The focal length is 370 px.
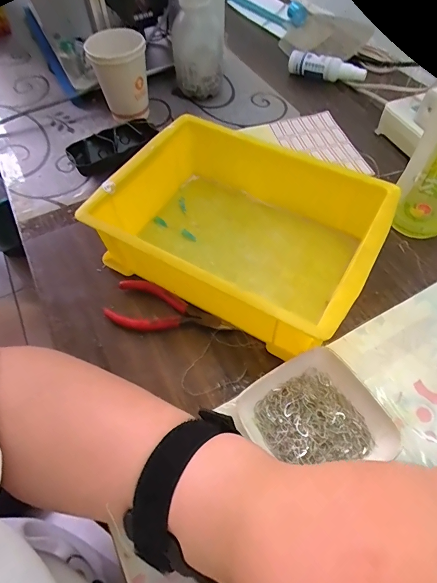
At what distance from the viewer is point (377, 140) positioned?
49.0cm

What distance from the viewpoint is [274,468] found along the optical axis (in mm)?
171

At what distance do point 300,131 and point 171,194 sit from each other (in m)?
0.21

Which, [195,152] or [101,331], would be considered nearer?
[101,331]

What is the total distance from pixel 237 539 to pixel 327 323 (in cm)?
15.4

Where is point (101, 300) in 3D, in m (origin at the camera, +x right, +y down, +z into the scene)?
(-0.116, 0.009, 0.365)

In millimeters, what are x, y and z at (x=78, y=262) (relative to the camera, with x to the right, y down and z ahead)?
(-152, -31, 398)

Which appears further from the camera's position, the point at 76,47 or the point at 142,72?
the point at 76,47

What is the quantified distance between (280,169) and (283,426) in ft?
0.89

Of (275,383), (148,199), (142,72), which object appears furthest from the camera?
(142,72)

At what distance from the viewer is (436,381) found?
308mm

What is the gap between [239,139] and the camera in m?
0.39

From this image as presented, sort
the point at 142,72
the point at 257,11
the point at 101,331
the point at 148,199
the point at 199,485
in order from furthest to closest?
the point at 257,11 > the point at 142,72 > the point at 148,199 > the point at 101,331 > the point at 199,485

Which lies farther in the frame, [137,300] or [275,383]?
[137,300]

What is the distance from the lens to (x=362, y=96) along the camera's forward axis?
1.790ft

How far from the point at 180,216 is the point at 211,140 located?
0.291ft

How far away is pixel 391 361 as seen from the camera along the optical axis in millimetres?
320

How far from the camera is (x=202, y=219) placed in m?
0.41

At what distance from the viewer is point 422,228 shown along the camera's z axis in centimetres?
37.8

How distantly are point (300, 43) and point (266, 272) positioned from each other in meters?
0.47

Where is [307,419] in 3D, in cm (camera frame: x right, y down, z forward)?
(6.8, 9.8, 28.2)

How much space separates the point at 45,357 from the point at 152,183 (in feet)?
0.69

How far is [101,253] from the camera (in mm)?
392
